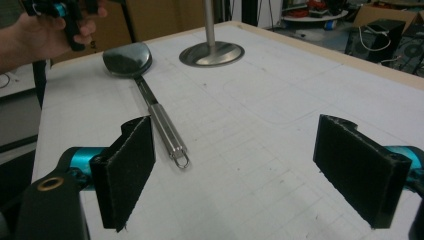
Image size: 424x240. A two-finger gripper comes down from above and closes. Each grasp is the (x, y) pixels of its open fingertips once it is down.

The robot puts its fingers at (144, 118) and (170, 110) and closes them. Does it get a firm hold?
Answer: Yes

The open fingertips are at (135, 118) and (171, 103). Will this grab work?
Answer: Yes

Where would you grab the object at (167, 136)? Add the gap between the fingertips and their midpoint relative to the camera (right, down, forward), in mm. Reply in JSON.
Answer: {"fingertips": [[142, 111], [165, 103]], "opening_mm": 36, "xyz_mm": [-86, -20, 328]}

